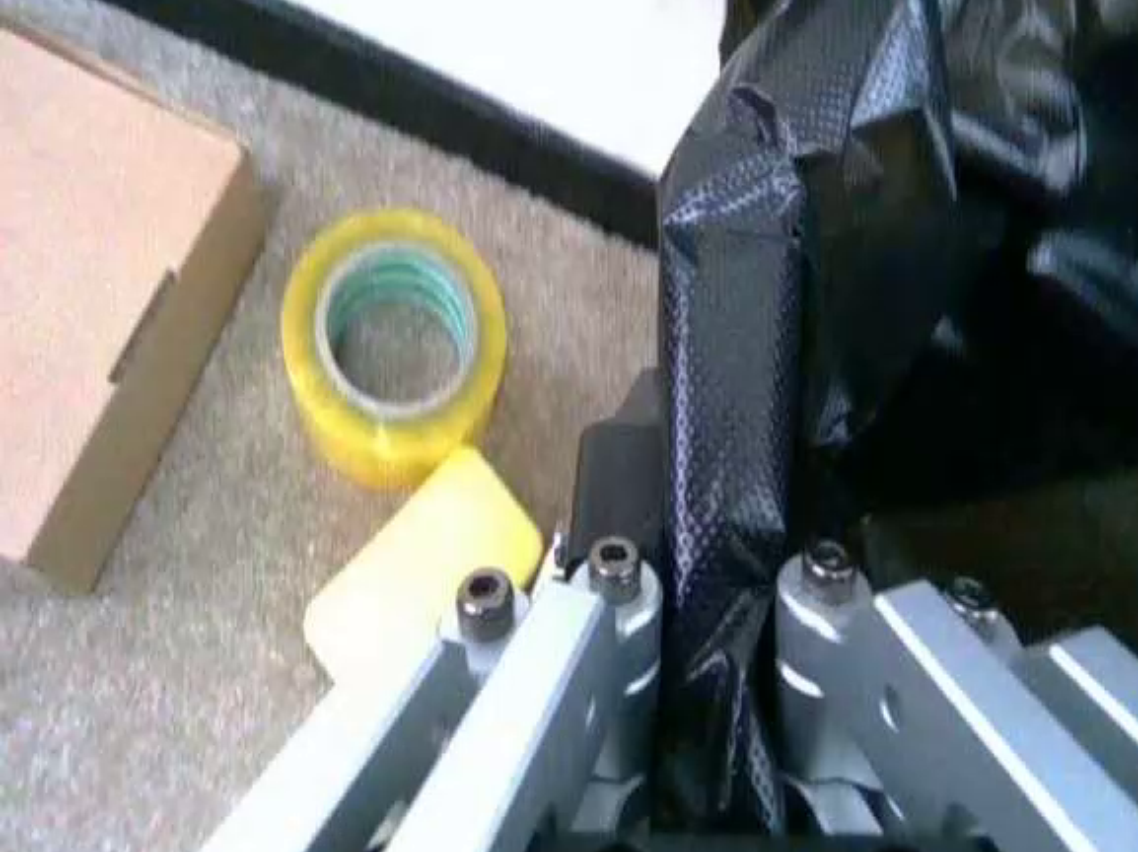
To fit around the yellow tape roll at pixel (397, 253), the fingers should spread 4.6 inches.
